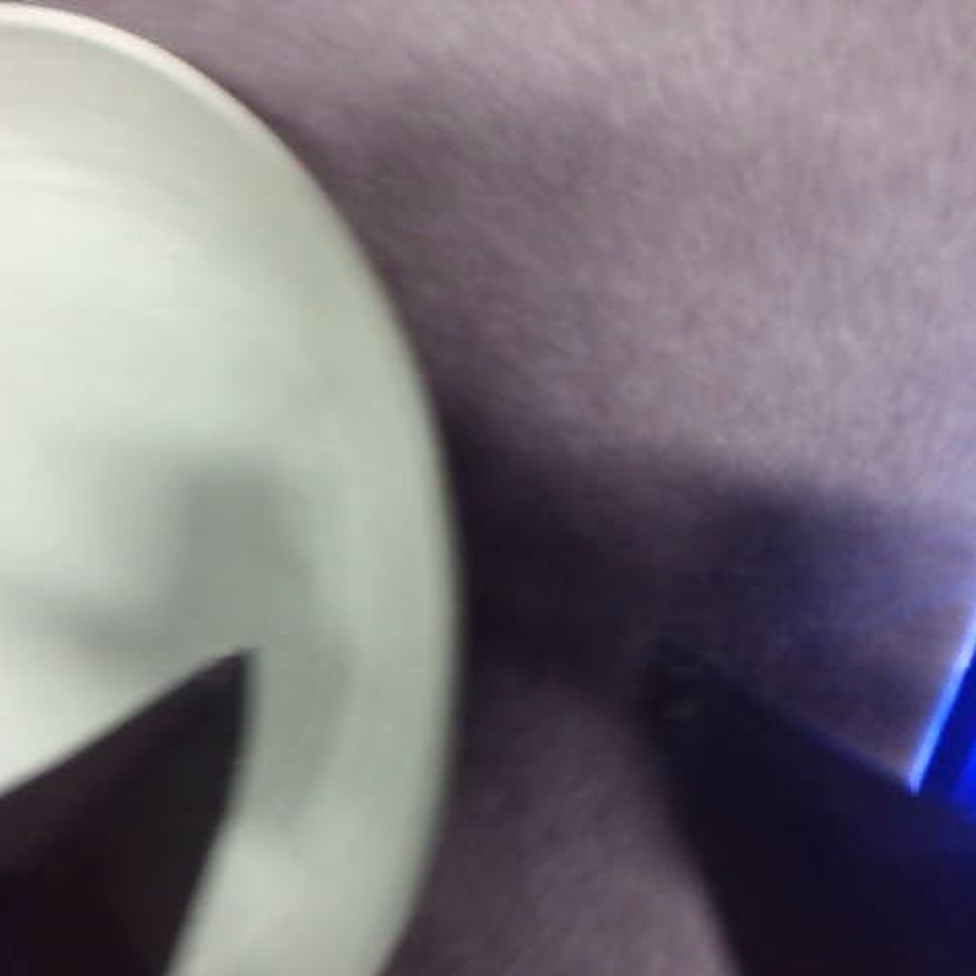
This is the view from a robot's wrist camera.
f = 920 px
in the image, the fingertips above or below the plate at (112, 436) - below
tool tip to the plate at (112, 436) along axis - 4.8 cm
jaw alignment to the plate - left: 6.2 cm and up: 2.1 cm
